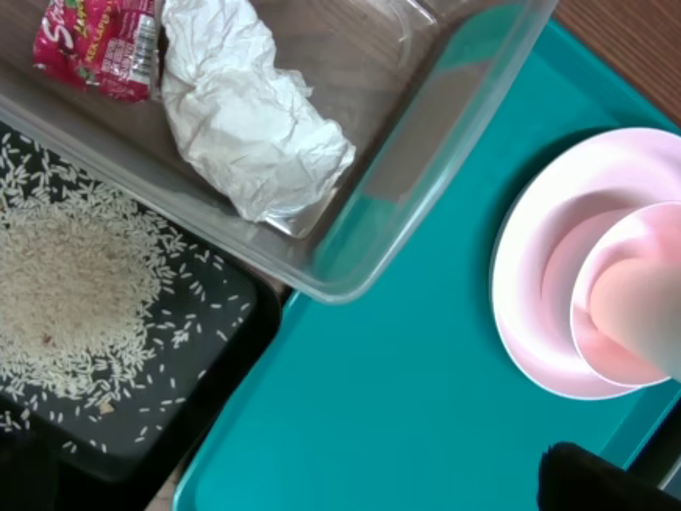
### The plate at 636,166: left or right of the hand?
For alignment with the plate at 636,166, the direction of travel is right.

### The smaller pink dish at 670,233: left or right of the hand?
For alignment with the smaller pink dish at 670,233, the direction of travel is right.

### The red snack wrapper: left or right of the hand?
For alignment with the red snack wrapper, the direction of travel is left.

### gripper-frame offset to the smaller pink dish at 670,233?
Using the gripper's own axes, the move from the fingertips to the smaller pink dish at 670,233 is 24.5 cm to the right, 4.5 cm down and 24.2 cm forward.

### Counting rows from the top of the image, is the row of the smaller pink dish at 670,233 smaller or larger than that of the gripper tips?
The row number is smaller for the smaller pink dish at 670,233.

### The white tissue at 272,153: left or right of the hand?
For alignment with the white tissue, the direction of travel is left.

